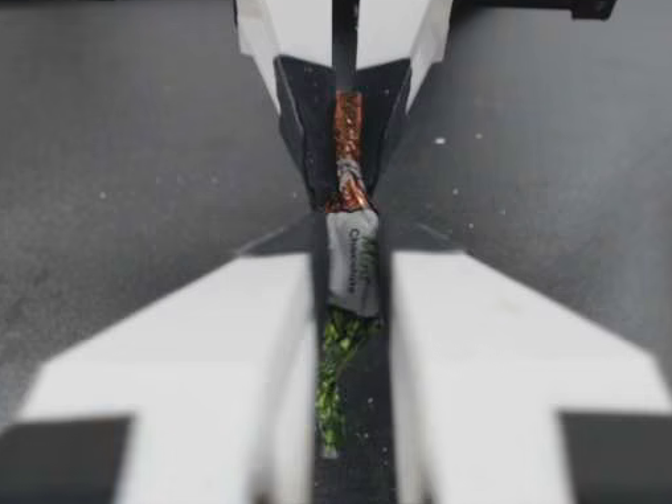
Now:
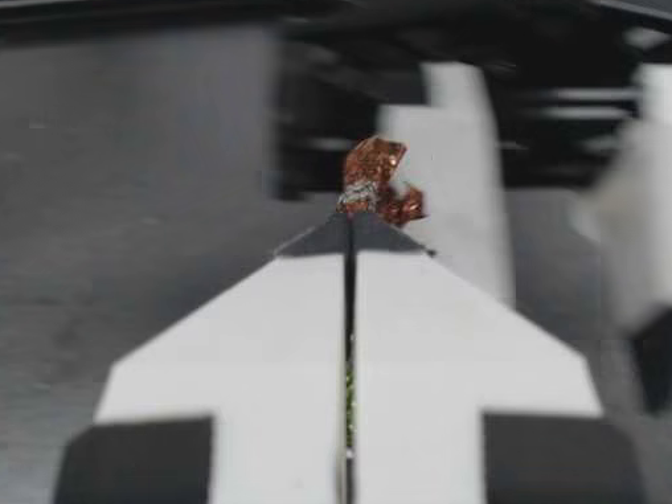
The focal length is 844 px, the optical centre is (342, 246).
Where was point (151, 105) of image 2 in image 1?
[106, 72]
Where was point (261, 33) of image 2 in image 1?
out of view
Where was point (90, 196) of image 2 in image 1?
[40, 167]
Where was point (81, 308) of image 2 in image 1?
[29, 285]
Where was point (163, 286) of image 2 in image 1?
[116, 262]
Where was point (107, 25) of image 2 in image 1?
out of view
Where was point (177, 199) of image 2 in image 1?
[132, 171]
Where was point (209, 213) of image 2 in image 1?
[165, 186]
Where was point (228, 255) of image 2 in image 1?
[184, 231]
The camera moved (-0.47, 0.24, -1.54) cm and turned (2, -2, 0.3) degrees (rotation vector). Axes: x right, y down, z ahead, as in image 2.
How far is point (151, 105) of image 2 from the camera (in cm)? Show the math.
Same point in image 1: (106, 72)
Lens distortion: small
Corrected for the turn = (106, 72) rotated by (-2, 2, -0.3) degrees = (138, 105)
Shift in x = 138 − 151 = -13 px
Pixels from centre = 138 − 342 = -204 px
Depth = (focal length × move right − pixels from centre × move ahead) ÷ shift = (844 × (-0.47) − (-204) × (-1.54)) ÷ (-13) = (-396.68 − 314.16) ÷ (-13) = -710.84 ÷ (-13) = 54.7 cm
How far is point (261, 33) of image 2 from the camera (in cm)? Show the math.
Same point in image 1: out of view, so can't triangulate
Depth ≈ 57.8 cm
